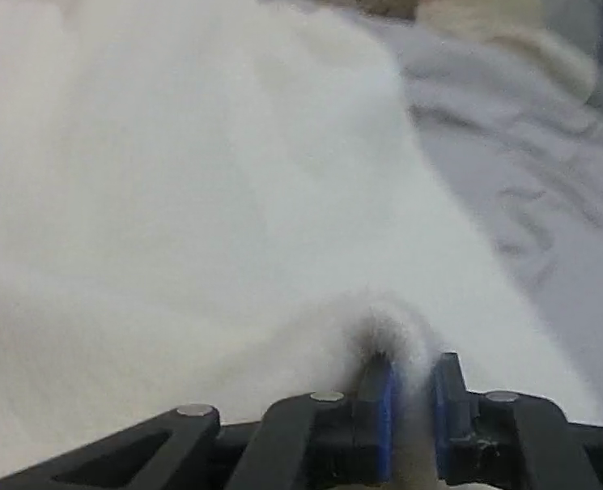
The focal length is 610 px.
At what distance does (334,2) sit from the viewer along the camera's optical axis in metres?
1.045

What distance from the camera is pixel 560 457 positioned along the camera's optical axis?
77 millimetres

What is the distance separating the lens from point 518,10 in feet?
3.089

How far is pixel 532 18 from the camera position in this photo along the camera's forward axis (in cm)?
95.6

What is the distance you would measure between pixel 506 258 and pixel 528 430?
0.401 meters

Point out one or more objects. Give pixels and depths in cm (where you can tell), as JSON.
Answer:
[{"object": "cream fleece garment", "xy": [93, 172]}, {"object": "checked pillow", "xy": [546, 27], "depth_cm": 97.2}]

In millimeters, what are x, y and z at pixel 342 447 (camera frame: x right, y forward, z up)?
(6, 96, -33)

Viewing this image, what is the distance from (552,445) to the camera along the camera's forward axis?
0.080 metres

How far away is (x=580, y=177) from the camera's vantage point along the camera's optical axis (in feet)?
2.375

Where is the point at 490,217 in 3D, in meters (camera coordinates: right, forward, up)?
(0.166, 0.517, 0.024)

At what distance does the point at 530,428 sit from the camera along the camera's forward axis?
8.8 centimetres

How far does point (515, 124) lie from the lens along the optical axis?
73.4 centimetres
